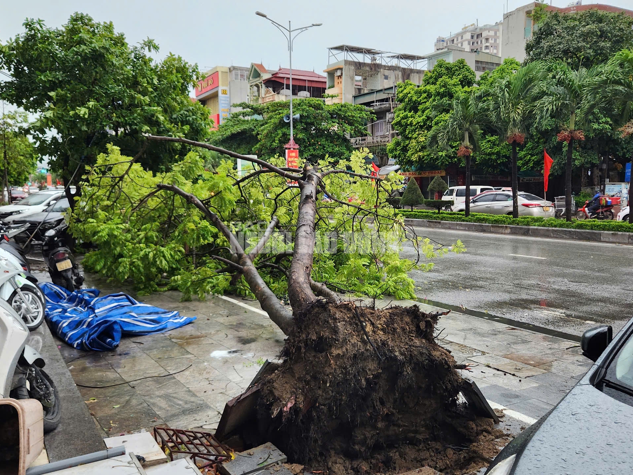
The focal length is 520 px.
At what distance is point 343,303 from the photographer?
10.5 ft

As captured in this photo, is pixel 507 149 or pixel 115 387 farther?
pixel 507 149

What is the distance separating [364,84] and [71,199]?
45942 mm

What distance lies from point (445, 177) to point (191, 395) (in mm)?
34800

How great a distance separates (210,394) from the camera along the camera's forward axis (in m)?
4.34

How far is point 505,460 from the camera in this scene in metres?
2.09

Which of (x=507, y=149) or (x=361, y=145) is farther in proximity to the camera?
(x=361, y=145)

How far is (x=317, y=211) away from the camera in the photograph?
626 centimetres

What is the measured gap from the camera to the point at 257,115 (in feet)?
156

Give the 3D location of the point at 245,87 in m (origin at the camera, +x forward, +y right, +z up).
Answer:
(67.96, -9.23, 19.50)

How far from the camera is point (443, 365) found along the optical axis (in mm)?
3066

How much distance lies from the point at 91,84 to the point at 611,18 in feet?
92.8

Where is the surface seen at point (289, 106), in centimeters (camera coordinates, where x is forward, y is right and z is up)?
(3871, -200, 973)

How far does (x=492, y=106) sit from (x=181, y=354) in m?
18.5

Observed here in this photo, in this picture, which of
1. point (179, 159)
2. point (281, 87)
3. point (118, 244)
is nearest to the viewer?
point (118, 244)

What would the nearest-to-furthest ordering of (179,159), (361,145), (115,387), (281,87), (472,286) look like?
(115,387)
(472,286)
(179,159)
(361,145)
(281,87)

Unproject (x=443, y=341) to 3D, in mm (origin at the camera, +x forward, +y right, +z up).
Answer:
(5850, 1418, -1161)

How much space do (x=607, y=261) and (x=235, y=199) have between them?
8875 mm

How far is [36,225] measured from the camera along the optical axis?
11.6 meters

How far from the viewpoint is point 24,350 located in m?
3.55

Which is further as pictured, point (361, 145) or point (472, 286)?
point (361, 145)

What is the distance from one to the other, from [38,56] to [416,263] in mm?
8996

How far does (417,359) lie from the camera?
3.00 m
